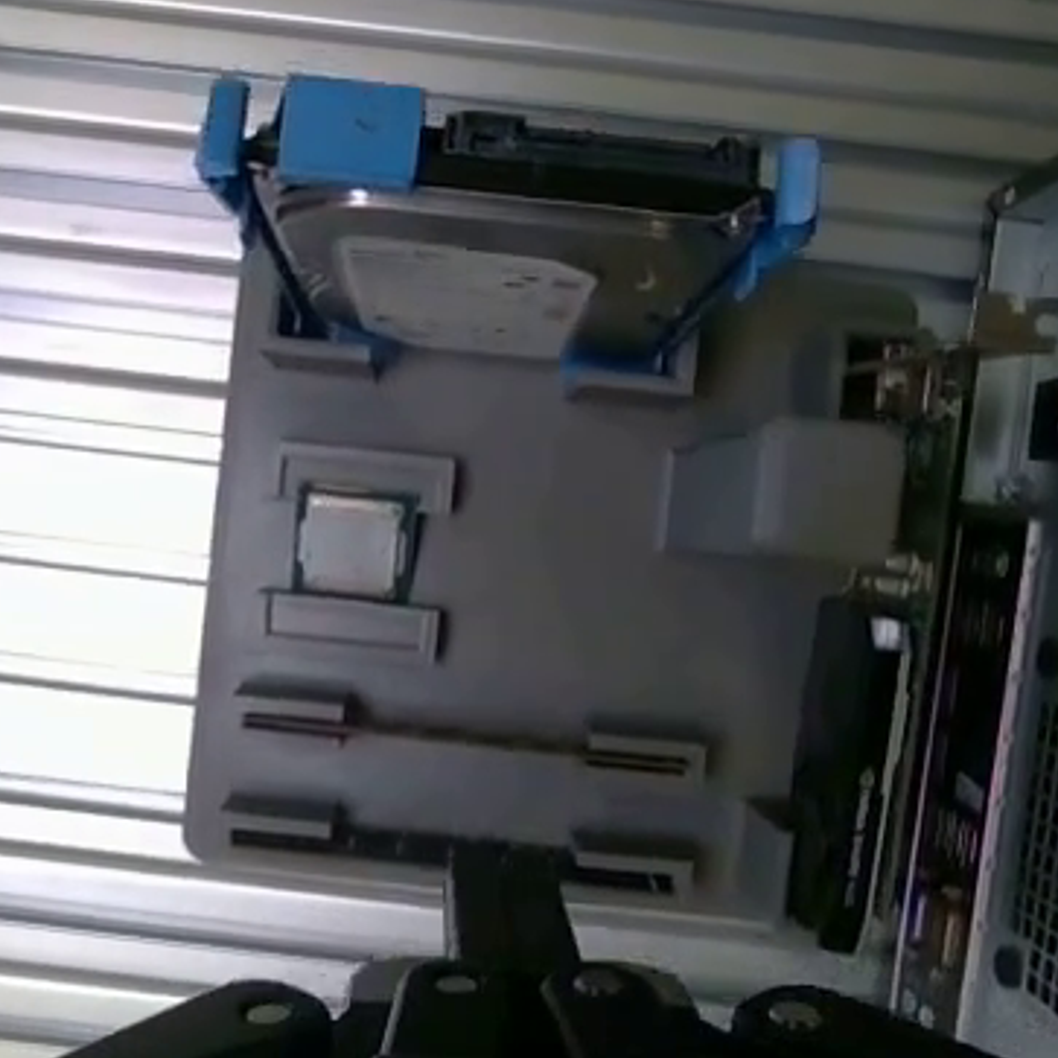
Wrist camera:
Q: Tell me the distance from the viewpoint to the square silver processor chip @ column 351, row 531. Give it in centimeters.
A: roughly 35.5 centimeters
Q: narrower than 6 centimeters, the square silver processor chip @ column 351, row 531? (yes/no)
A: yes
